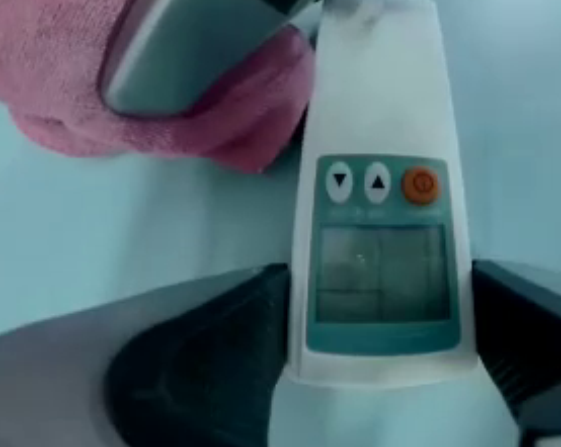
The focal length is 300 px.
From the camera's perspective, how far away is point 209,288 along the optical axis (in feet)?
0.266

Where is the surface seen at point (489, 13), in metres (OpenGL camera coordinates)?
(0.110, 0.111, -0.112)

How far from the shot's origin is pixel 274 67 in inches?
3.82

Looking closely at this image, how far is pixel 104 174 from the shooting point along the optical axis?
133 mm

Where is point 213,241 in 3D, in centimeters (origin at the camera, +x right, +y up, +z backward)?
(-2.5, -0.7, -12.1)

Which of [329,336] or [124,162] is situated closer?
[329,336]

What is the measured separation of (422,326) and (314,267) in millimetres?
34

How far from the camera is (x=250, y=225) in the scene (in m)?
0.120

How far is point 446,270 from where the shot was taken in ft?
0.268

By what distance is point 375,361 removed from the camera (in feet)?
0.273

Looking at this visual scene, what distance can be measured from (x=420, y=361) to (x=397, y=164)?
0.058 meters

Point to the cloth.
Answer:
(29, 23)

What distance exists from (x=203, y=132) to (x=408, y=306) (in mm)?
85

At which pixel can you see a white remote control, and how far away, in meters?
(379, 213), 0.090 meters

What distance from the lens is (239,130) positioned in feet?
0.368

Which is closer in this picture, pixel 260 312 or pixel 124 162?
pixel 260 312

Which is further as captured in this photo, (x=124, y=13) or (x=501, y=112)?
(x=501, y=112)

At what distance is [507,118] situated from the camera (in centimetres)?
10.4

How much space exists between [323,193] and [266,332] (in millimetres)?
43
